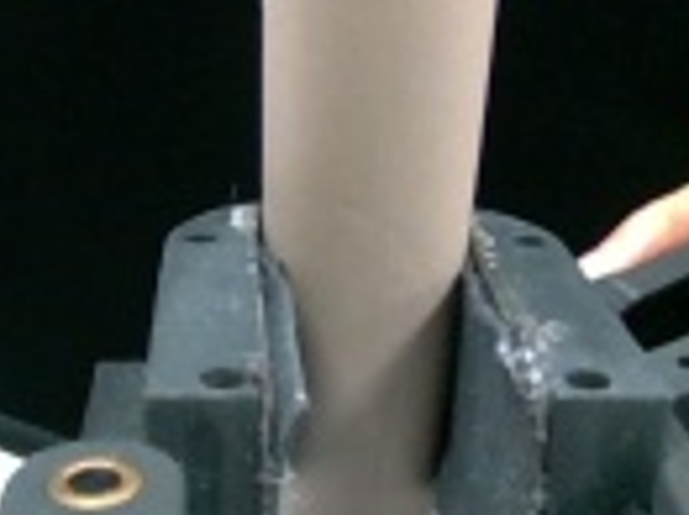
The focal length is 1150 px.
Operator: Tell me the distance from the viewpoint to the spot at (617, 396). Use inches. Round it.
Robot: 3 inches.
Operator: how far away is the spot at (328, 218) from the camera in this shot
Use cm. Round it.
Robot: 9 centimetres.
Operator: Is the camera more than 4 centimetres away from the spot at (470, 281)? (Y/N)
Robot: Y.
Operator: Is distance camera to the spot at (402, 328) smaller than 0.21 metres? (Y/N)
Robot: Y.
